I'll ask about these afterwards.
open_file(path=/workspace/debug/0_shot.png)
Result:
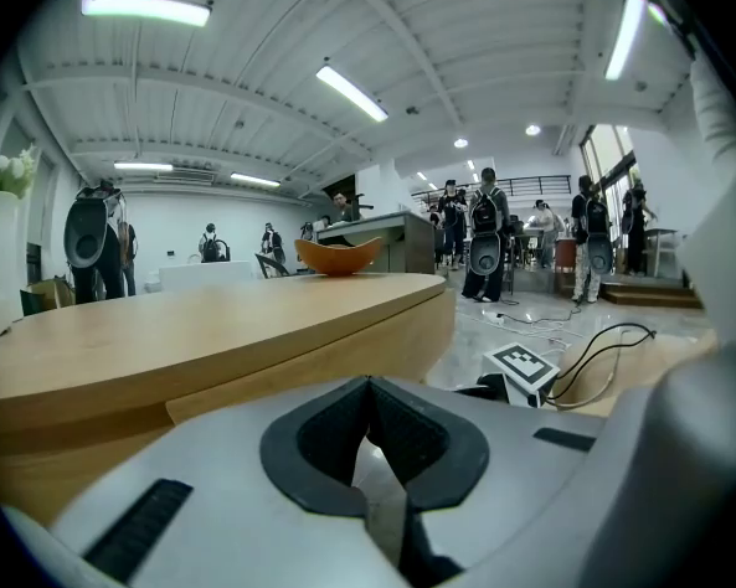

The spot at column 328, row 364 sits 0.11m from the camera.
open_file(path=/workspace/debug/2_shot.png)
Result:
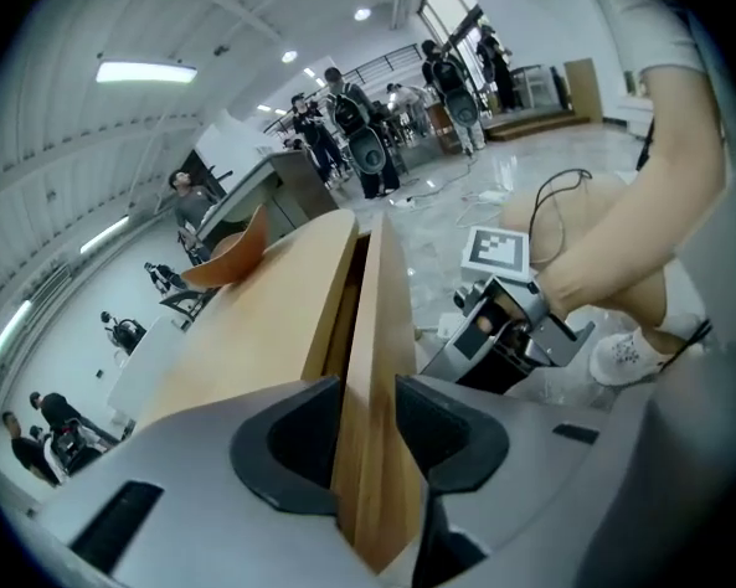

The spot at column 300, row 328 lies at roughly 0.13m from the camera.
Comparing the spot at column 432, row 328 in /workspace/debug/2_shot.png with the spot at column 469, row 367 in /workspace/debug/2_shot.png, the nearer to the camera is the spot at column 469, row 367 in /workspace/debug/2_shot.png.
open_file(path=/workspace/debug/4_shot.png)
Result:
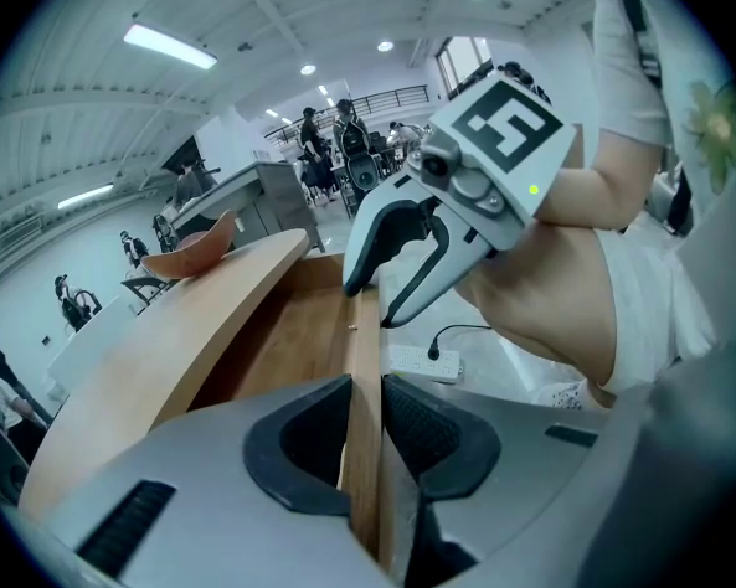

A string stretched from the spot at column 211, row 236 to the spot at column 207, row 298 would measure 0.19m.
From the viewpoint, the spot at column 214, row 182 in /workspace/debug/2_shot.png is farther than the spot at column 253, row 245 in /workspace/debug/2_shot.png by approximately 0.41m.
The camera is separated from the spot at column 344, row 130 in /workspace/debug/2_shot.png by 1.43m.
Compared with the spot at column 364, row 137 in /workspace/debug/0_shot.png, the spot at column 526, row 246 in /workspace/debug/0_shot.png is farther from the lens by 0.48m.
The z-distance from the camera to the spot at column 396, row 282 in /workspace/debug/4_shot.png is 0.96m.
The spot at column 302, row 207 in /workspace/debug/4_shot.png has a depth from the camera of 1.09m.
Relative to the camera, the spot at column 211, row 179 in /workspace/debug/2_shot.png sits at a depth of 0.70m.
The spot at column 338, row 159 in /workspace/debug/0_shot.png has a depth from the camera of 3.55m.
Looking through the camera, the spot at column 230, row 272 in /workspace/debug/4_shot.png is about 0.25m away.
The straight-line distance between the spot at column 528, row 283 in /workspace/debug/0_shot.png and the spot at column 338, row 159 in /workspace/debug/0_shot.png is 4.35m.
